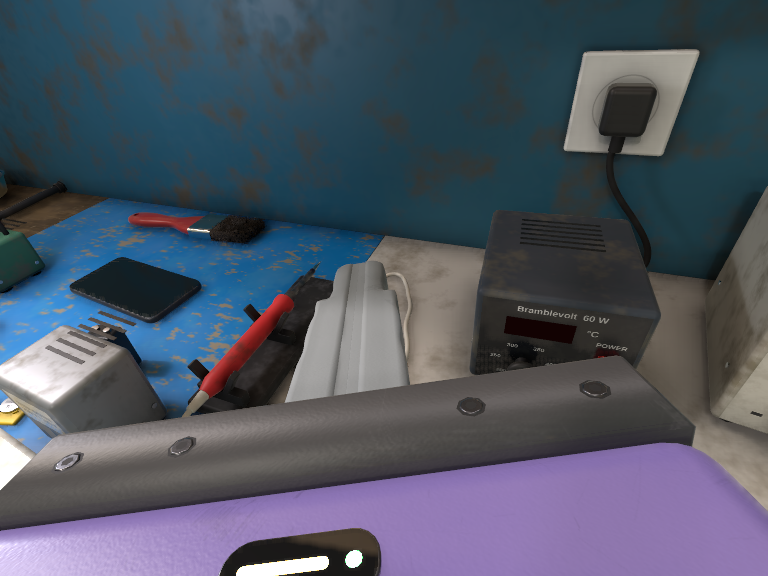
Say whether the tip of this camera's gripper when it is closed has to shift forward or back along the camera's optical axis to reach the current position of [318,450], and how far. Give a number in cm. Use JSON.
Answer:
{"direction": "back", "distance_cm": 12.2}

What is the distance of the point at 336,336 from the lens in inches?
4.67

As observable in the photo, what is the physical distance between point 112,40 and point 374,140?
367mm

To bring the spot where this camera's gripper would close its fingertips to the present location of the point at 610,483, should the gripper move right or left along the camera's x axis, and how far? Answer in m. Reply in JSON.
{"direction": "right", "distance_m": 0.038}

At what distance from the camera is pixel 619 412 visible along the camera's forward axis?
0.061 m

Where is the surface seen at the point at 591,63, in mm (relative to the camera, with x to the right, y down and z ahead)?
(177, -191, 339)

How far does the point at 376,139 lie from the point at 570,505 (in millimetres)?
456

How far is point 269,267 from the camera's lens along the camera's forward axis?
0.491 metres

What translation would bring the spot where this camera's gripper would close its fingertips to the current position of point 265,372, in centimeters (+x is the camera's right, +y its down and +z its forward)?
(-9.2, 7.3, 15.4)

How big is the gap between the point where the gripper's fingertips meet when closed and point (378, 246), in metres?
0.333

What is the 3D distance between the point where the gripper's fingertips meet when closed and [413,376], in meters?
0.177

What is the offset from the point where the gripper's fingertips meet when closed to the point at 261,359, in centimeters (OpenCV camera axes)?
(-9.9, 6.4, 16.6)

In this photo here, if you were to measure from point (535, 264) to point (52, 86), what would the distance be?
0.729 meters

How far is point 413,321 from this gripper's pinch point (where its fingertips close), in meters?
0.217

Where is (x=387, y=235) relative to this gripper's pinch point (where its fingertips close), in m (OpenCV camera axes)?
(0.014, -0.070, 0.347)

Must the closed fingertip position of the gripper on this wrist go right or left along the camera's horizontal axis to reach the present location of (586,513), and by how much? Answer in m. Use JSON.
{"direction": "right", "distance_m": 0.033}

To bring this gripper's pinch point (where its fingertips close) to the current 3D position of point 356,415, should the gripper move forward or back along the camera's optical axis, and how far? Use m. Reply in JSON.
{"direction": "back", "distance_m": 0.116}

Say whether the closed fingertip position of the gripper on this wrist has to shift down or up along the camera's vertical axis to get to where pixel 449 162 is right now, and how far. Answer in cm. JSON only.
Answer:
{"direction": "up", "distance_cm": 13.9}

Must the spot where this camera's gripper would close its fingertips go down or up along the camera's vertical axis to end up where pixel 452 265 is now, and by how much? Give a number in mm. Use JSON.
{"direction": "up", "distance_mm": 26}

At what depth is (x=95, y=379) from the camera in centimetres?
25.9
